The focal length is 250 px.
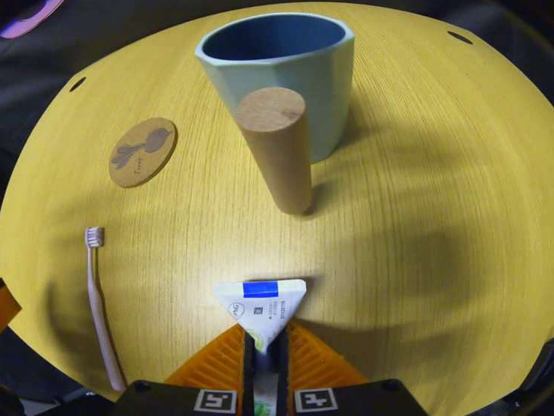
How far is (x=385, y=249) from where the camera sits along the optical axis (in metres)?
0.14

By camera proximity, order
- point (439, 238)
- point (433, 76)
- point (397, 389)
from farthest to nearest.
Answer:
point (433, 76) > point (439, 238) > point (397, 389)

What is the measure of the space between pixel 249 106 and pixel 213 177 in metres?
0.12

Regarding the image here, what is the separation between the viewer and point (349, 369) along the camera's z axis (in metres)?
0.08

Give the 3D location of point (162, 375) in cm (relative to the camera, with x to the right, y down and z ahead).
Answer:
(-9.0, 15.0, 12.9)

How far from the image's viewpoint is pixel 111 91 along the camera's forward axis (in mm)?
267

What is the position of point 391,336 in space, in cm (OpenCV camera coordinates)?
(7.4, 8.9, 11.8)

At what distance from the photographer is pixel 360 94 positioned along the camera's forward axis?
0.592 feet

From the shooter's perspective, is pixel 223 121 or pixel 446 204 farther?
pixel 223 121

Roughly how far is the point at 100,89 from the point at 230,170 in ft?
1.18

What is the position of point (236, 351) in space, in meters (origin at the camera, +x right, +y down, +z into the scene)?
(-0.019, 0.078, 0.096)

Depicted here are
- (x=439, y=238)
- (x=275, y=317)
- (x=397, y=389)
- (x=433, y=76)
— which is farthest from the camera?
(x=433, y=76)

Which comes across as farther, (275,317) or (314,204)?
(314,204)

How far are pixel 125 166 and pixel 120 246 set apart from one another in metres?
0.09

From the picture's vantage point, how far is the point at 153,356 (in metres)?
0.14

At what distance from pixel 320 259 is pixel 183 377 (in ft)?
0.35

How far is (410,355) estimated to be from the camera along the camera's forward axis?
0.360 feet

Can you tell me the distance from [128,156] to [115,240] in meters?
0.09

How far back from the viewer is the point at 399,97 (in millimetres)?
174

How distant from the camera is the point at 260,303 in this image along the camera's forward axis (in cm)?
11.4

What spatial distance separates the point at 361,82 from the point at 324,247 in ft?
0.57

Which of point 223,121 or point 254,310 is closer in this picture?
point 254,310

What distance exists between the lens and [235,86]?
0.309ft
